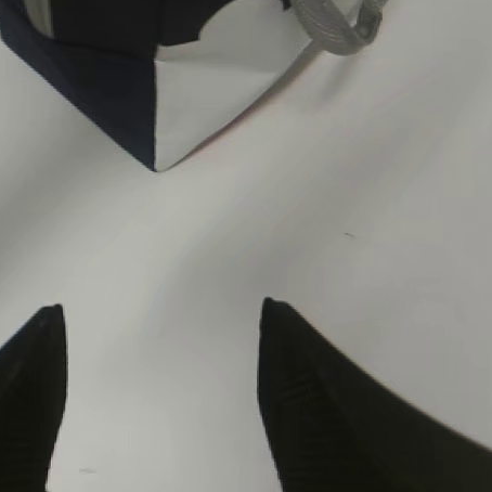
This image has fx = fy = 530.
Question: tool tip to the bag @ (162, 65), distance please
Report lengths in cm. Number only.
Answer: 15.6

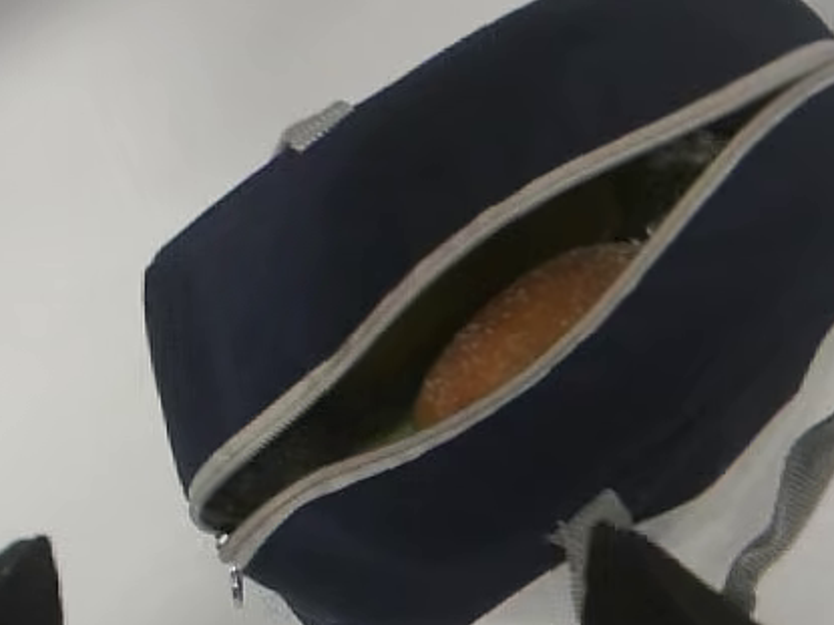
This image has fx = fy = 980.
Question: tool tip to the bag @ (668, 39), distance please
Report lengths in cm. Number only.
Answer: 23.2

